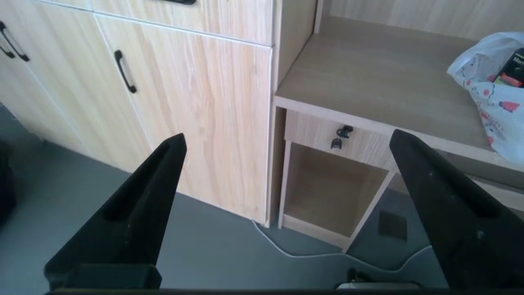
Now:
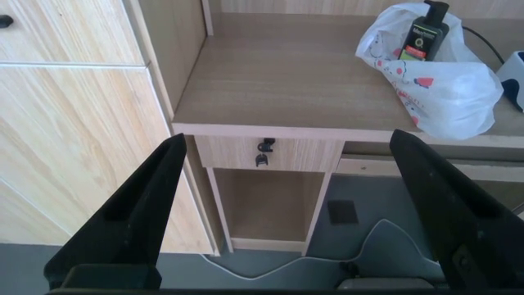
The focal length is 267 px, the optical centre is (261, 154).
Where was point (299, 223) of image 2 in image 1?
[348, 220]
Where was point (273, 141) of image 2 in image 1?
[351, 129]
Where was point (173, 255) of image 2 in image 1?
[230, 214]
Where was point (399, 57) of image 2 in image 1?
[491, 82]
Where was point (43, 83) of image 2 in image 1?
[195, 46]
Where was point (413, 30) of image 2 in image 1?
[513, 59]
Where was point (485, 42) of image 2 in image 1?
out of view
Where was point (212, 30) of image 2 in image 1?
[318, 29]
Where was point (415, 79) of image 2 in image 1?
[500, 102]
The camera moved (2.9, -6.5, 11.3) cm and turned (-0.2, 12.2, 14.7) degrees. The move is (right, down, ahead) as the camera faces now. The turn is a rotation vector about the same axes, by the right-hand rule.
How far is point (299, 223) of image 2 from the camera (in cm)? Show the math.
In image 1: (348, 220)
Lens distortion: small
With the camera's turn undone = (348, 220) rotated by (0.2, -12.2, -14.7) degrees = (302, 200)
Disparity in y = 200 − 223 = -23 px
Pixels from centre = 200 − 154 = 46 px
Depth = (focal length × move down − pixels from centre × move ahead) ÷ disparity = (267 × (-6.5) − 46 × 11.3) ÷ (-23) = (-1735.5 − 519.8) ÷ (-23) = -2255.3 ÷ (-23) = 98.1 cm
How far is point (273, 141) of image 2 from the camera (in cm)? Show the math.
In image 1: (351, 129)
Lens distortion: small
With the camera's turn undone = (351, 129) rotated by (0.2, -12.2, -14.7) degrees = (283, 115)
Disparity in y = 115 − 141 = -26 px
Pixels from centre = 115 − 154 = -39 px
Depth = (focal length × move down − pixels from centre × move ahead) ÷ disparity = (267 × (-6.5) − (-39) × 11.3) ÷ (-26) = (-1735.5 − (-440.7)) ÷ (-26) = -1294.8 ÷ (-26) = 49.8 cm
